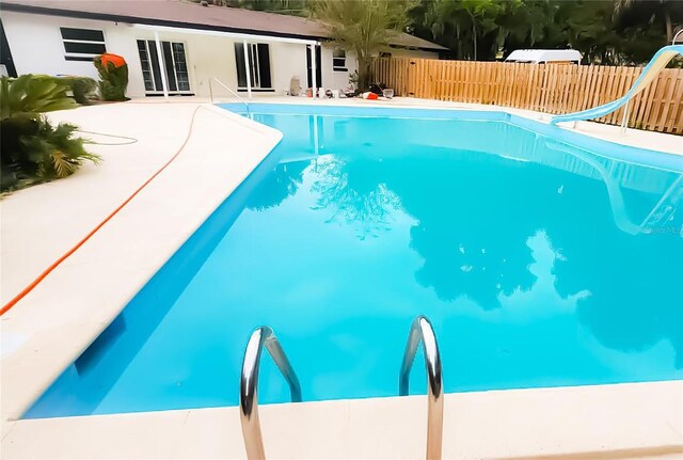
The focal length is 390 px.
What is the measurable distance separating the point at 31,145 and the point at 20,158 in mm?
294

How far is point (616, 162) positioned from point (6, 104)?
32.4 feet

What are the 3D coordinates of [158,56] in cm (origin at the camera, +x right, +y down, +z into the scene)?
(-648, -616, 1398)

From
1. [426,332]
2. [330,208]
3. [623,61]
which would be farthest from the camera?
[623,61]

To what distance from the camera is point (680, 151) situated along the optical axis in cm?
732

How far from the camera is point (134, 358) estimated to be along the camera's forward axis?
9.07 feet

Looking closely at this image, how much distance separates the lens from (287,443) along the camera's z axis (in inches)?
66.7

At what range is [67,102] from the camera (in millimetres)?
5344

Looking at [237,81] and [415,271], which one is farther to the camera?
[237,81]

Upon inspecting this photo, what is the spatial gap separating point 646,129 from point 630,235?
6694 mm

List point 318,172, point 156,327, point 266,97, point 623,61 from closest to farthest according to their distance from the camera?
point 156,327 → point 318,172 → point 266,97 → point 623,61

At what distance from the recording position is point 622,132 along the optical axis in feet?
29.4

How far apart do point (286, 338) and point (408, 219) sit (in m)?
2.75

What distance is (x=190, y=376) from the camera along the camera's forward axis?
8.67 feet

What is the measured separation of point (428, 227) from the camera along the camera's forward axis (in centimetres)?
498

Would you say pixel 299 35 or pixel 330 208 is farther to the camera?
pixel 299 35

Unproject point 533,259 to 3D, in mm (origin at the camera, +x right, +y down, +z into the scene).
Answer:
(2019, 315, 4160)

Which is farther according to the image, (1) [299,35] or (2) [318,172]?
(1) [299,35]

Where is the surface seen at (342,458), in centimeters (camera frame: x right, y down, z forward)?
(0, 93, 161)

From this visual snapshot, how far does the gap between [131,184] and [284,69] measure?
1438 centimetres

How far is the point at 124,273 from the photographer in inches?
123

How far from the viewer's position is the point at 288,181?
6766 mm

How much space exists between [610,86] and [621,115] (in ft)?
3.82
